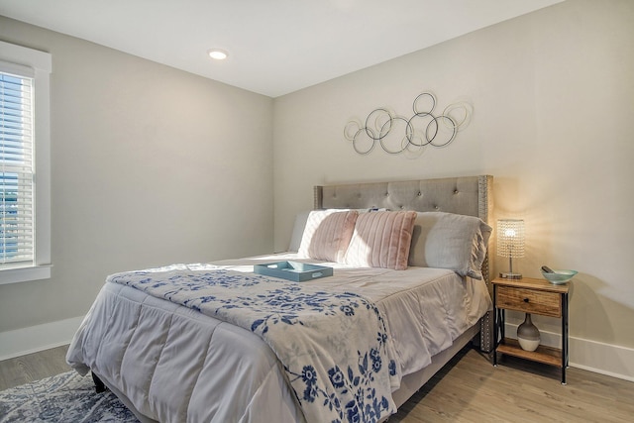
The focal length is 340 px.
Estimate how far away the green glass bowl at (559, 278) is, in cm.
225.4
